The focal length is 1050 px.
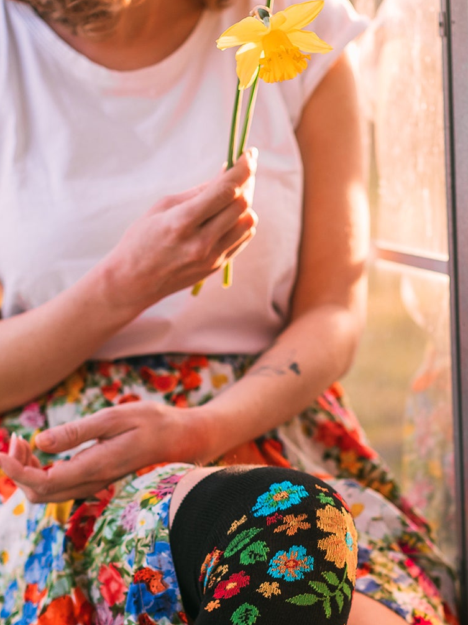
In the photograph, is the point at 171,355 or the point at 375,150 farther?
the point at 375,150

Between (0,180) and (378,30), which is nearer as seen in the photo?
(0,180)

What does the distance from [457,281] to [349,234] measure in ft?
0.64

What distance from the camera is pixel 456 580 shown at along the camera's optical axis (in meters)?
1.22

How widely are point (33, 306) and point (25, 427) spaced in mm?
157

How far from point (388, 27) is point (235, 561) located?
910 mm

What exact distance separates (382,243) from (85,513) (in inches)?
28.4

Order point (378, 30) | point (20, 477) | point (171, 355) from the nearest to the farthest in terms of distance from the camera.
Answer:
point (20, 477) < point (171, 355) < point (378, 30)

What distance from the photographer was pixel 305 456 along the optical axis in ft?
4.19

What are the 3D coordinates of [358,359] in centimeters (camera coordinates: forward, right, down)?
(178, 21, 8)

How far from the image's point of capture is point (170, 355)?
1288mm

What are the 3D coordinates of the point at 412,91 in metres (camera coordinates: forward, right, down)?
(1.41, 0.24, -0.29)

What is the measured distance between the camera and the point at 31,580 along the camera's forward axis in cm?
107

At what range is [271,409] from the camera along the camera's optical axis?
1.20 meters

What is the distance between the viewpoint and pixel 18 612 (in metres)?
1.09

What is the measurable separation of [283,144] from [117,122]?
207 mm

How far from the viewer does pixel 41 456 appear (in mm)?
1191

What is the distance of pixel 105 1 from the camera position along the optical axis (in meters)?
1.31

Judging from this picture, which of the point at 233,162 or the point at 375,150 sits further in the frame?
the point at 375,150

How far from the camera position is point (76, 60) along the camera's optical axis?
1340 millimetres

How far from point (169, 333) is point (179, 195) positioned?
0.68 ft

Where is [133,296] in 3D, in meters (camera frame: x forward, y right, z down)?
(1.13, -0.11, -0.02)

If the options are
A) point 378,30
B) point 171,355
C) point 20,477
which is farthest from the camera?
point 378,30
